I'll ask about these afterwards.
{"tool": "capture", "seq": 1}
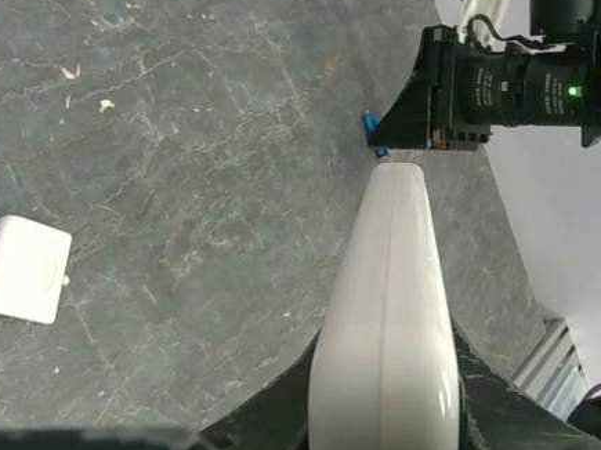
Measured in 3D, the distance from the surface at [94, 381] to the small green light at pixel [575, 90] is 35.8 cm.
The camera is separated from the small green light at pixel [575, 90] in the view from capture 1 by 40.2 cm.
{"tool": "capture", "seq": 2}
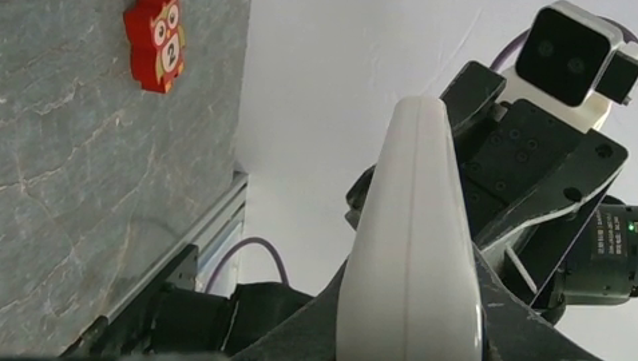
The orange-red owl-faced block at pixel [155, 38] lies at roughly 43.2 cm from the camera.
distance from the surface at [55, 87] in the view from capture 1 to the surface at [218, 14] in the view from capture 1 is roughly 15.3 cm
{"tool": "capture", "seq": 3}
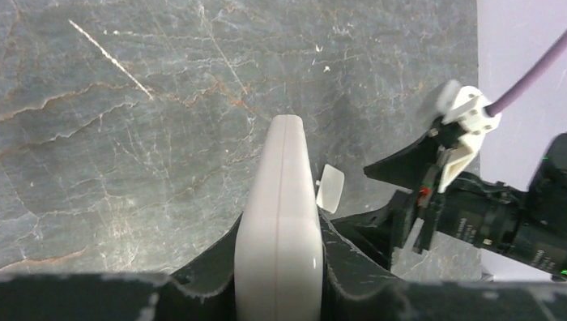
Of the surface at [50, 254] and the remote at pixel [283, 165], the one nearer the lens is the remote at pixel [283, 165].
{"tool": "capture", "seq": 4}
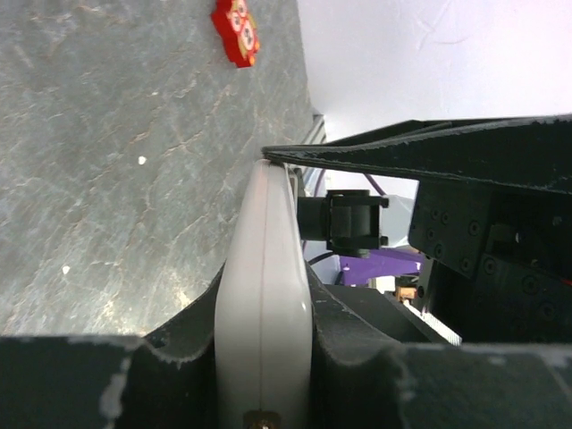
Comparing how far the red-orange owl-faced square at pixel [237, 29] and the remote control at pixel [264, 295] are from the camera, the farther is the red-orange owl-faced square.
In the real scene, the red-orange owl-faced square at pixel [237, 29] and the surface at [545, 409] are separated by 41.2 cm, point to point.
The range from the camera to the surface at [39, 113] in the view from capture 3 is 21.4 cm.
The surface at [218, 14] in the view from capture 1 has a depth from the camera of 46.4 cm.
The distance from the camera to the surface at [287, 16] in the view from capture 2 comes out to 76.0 cm.
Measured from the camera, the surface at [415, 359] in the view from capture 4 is 3.4 cm away.
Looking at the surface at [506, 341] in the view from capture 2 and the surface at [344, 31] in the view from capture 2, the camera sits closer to the surface at [506, 341] in the view from capture 2.
